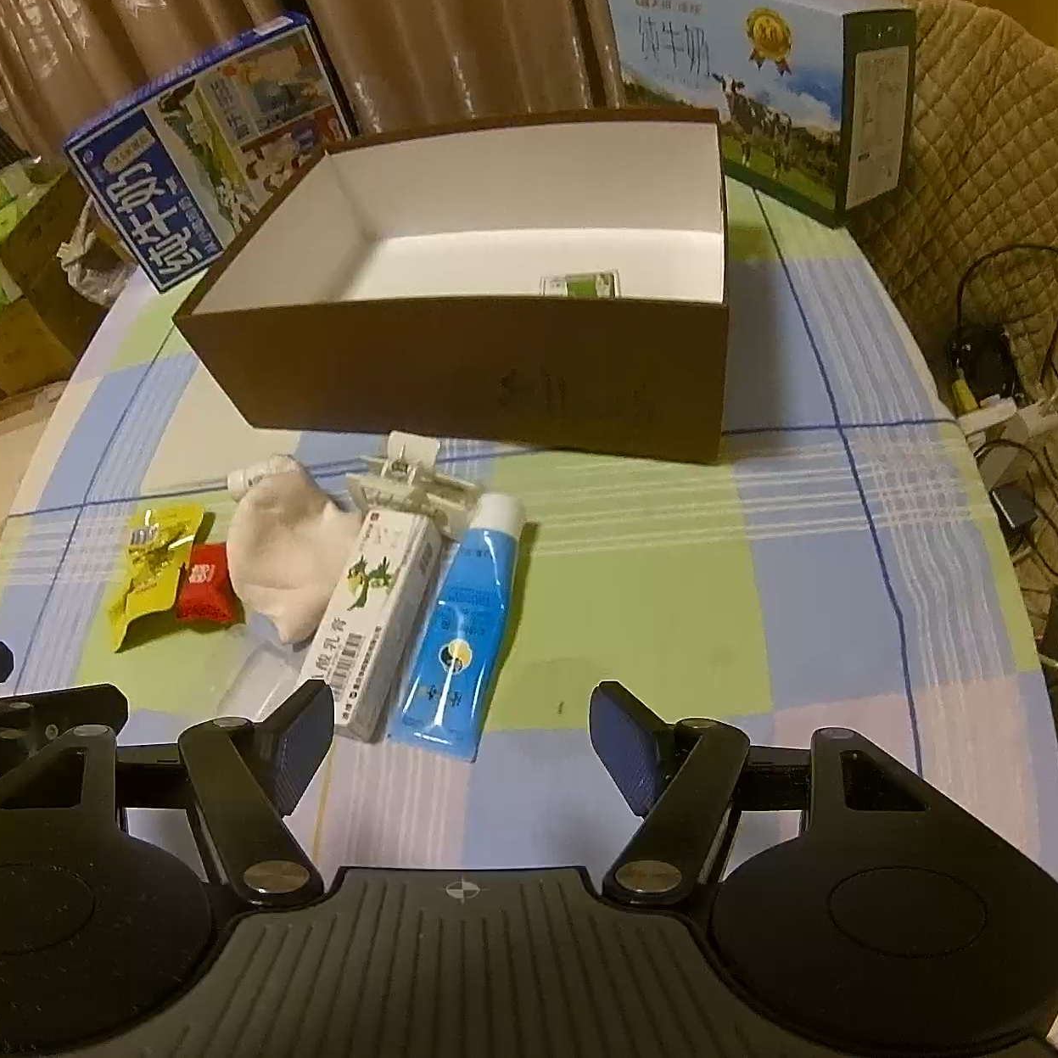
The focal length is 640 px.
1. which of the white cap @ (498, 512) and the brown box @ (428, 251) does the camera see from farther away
The brown box
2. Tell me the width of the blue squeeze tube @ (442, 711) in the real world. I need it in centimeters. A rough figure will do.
4 cm
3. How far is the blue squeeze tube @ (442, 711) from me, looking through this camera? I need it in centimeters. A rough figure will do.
31 cm
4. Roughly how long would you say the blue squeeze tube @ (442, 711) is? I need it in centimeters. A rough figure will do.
14 cm
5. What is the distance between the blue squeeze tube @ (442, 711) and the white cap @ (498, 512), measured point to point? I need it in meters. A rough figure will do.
0.11 m
